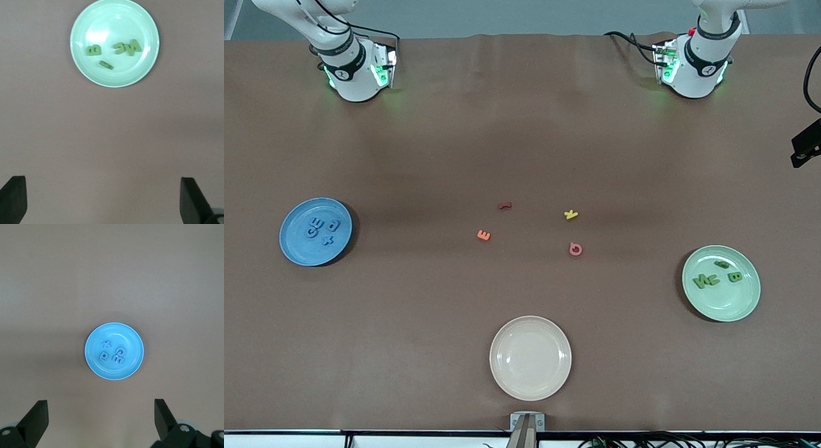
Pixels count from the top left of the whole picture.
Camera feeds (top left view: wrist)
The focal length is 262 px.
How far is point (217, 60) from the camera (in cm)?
61.0
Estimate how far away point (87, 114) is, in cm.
64.2
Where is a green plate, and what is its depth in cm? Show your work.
Location: (104, 19)
Edges: (82, 10), (146, 74)
Size in pixels = sqrt((146 - 82)**2 + (74 - 10)**2) = 91 px
Real size ~ 20.3 cm
Depth = focal length * real size / size in pixels = 262 * 20.3 / 91 = 58.4 cm
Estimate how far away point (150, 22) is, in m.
0.58
